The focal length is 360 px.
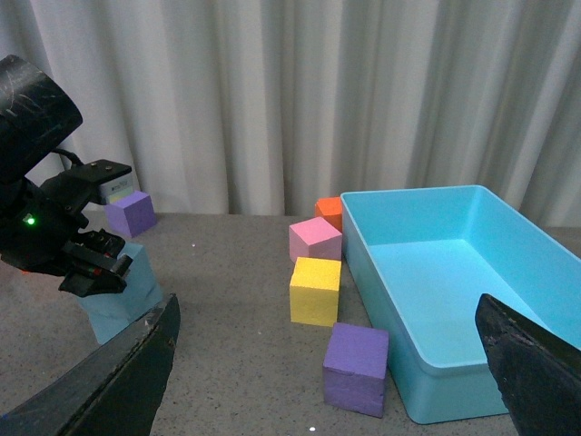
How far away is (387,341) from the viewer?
351 mm

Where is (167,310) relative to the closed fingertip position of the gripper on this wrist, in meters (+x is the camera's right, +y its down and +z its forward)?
(-0.040, 0.000, -0.007)

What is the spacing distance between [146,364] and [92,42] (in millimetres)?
633

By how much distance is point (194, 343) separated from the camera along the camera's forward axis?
0.43m

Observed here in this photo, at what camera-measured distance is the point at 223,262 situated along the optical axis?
0.58m

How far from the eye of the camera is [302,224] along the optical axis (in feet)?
1.83

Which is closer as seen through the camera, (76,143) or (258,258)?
(258,258)

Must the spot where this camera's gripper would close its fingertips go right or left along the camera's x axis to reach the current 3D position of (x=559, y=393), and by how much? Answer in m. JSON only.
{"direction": "right", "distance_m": 0.045}

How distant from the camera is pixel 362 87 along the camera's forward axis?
0.64 m

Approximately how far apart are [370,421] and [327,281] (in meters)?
0.15

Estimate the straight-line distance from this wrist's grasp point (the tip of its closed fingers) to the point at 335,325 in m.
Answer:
0.29

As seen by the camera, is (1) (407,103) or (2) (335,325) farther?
(1) (407,103)

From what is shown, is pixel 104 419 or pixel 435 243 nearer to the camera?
pixel 104 419

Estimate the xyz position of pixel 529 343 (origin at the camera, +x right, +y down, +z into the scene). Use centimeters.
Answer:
(5.2, 2.6, 7.7)

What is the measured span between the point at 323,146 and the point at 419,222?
217mm

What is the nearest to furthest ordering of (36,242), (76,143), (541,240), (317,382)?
(36,242) → (317,382) → (541,240) → (76,143)

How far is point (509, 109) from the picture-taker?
0.63 metres

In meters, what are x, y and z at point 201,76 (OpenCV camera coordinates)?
(-0.146, -0.239, 0.590)

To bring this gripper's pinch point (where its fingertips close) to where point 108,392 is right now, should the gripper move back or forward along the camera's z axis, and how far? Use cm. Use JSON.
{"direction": "back", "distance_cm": 2.9}

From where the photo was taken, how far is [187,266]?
567 mm

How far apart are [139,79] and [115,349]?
25.05 inches

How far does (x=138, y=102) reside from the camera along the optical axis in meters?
0.63

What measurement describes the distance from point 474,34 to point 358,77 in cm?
19.2

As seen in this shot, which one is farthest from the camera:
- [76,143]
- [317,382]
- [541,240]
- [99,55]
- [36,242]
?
[76,143]

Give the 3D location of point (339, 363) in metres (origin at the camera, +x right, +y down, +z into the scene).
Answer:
(0.045, 0.132, 0.336)

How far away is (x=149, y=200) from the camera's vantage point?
660mm

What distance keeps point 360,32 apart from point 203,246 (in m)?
0.44
